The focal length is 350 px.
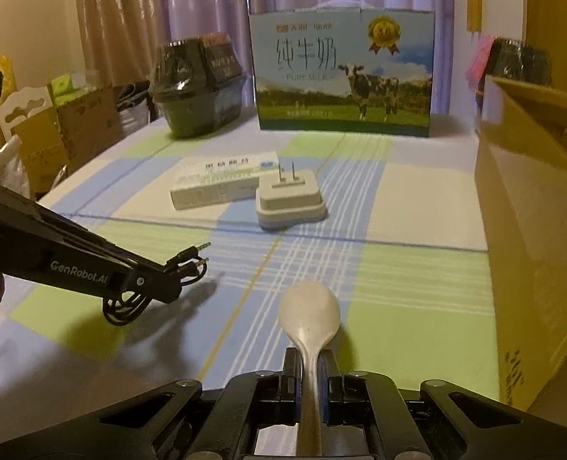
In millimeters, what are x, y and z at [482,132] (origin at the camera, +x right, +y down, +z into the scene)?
(211, -112, 335)

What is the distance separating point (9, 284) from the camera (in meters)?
0.30

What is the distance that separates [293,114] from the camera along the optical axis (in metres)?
0.56

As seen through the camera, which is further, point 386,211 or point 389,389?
point 386,211

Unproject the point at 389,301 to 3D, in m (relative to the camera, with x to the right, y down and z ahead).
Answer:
(0.075, 0.050, 0.241)

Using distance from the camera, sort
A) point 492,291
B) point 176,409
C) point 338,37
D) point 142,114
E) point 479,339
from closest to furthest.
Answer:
1. point 176,409
2. point 479,339
3. point 492,291
4. point 338,37
5. point 142,114

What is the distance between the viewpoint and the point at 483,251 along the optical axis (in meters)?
0.28

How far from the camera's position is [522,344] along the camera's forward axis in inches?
5.64

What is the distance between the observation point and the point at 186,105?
556 mm

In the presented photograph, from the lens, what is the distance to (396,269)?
0.27 metres

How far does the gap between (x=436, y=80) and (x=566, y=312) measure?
4.716 feet

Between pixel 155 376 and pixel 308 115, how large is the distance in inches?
18.25

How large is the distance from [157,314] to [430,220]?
0.847 feet

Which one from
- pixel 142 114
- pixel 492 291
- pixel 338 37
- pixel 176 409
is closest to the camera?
pixel 176 409

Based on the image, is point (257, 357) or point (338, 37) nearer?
point (257, 357)

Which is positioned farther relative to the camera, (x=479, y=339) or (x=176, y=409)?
(x=479, y=339)

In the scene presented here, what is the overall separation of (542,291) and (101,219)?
1.429ft

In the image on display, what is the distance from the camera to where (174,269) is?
246 millimetres

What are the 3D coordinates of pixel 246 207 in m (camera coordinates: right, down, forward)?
(-0.038, -0.024, 0.375)

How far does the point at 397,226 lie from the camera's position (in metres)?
0.32

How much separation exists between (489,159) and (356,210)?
0.14 metres

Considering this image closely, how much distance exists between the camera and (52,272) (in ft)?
0.41

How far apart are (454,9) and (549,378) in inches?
57.42
